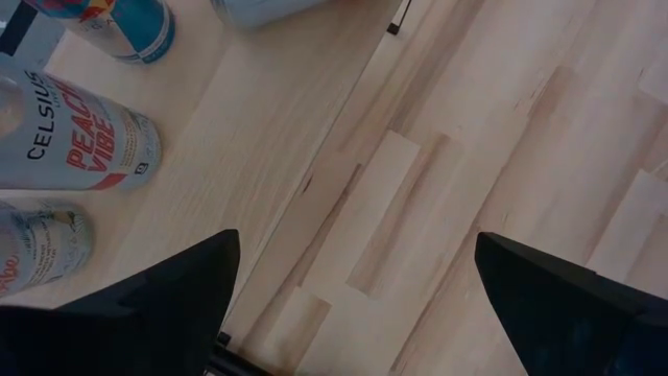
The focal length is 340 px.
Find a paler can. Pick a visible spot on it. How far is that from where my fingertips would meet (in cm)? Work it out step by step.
Where the fingertips would meet: pixel (367, 250), depth ≈ 11.0 cm
Paler can: pixel (45, 225), depth ≈ 19.0 cm
Ahead = object depth - fingertip depth = 19.0 - 11.0 = 8.0 cm
Right of the fingertips ≈ -17.5 cm
Down from the fingertips ≈ 0.0 cm
Total distance = √(ahead² + right² + down²) = √(8.0² + (-17.5)² + 0.0²) = 19.2 cm
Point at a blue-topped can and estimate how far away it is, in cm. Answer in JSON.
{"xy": [128, 26], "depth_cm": 19.3}
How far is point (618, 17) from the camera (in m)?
0.387
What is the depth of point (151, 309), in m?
0.062
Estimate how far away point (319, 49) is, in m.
0.235
